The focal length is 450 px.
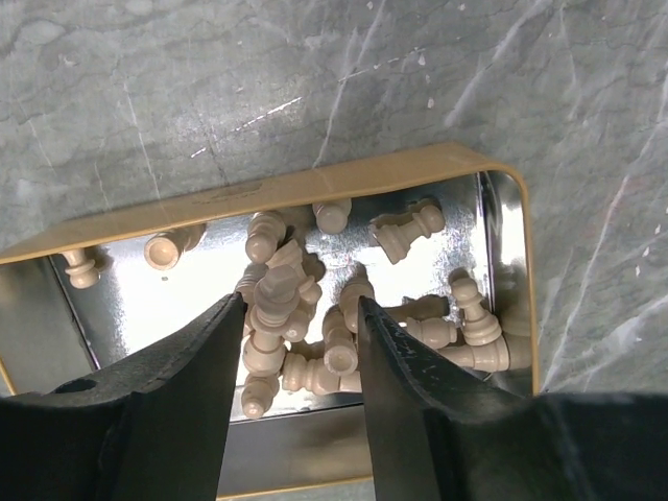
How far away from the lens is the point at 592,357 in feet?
0.706

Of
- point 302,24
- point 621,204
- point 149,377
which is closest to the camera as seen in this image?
point 149,377

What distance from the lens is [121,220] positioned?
168 mm

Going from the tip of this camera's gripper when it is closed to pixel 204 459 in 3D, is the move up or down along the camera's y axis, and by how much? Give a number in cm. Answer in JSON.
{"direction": "down", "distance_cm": 2.9}

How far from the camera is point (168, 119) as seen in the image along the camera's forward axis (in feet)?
0.583

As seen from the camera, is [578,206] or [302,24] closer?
[302,24]

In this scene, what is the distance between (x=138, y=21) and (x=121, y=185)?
64 millimetres

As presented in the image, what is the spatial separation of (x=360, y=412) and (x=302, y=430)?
31mm

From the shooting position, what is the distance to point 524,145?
0.182m

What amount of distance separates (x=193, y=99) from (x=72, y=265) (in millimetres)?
85

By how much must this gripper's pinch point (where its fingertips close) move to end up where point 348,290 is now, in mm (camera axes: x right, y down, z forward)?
(17, -1, 49)

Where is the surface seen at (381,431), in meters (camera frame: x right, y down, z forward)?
(0.010, 0.039, 0.096)

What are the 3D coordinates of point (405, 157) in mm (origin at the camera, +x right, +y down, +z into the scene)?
(27, -35, 172)

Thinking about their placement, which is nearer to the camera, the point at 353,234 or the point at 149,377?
the point at 149,377

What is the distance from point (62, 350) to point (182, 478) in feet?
0.475

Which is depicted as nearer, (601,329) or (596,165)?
(596,165)

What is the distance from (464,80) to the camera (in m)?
0.174

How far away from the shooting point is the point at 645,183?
18.7 cm

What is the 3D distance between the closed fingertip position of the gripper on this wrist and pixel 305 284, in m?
0.035

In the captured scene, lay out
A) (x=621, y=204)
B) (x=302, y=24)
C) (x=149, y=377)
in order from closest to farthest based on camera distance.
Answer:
(x=149, y=377) → (x=302, y=24) → (x=621, y=204)

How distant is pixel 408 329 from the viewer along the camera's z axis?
7.54 inches

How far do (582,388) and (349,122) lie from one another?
17.0cm

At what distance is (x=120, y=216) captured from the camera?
176mm

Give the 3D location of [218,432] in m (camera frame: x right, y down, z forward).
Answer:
(-0.030, 0.047, 0.114)

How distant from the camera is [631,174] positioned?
7.34 inches

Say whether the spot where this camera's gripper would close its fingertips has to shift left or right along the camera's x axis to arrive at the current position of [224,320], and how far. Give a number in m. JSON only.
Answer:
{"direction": "left", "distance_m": 0.018}

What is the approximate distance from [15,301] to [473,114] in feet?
0.635
